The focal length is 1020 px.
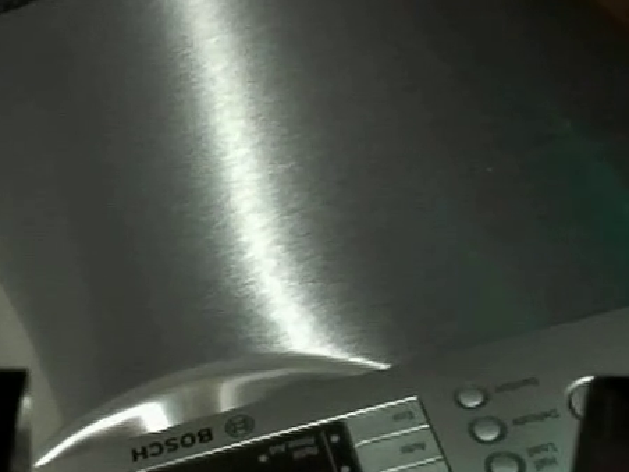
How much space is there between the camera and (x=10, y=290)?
0.553 m

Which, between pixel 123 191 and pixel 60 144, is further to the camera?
pixel 60 144

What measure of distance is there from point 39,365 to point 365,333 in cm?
16.0

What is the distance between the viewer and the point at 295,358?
462 mm

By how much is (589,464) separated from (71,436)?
0.319 meters

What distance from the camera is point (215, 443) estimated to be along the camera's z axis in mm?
402

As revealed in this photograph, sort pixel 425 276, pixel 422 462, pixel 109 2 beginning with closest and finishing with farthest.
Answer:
1. pixel 422 462
2. pixel 425 276
3. pixel 109 2

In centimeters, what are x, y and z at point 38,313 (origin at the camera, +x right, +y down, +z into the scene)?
(-14.7, 4.1, 53.0)

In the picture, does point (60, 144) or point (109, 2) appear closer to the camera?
point (60, 144)

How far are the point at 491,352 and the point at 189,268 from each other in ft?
0.582

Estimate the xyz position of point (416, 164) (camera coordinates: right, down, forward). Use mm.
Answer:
(52, -37, 573)

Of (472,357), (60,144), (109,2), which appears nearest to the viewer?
(472,357)

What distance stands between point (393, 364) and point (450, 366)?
1.34 inches

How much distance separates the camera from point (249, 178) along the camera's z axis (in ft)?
1.964

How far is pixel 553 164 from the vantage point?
21.49 inches

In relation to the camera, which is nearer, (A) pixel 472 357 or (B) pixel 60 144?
(A) pixel 472 357

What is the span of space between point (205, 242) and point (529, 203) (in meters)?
0.163

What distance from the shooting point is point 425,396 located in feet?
1.334

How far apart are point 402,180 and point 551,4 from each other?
0.203m

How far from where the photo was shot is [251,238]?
0.547 m

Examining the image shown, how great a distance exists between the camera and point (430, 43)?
690 millimetres

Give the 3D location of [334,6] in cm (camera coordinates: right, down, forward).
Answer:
(1.2, -16.7, 77.6)

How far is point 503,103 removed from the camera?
606mm
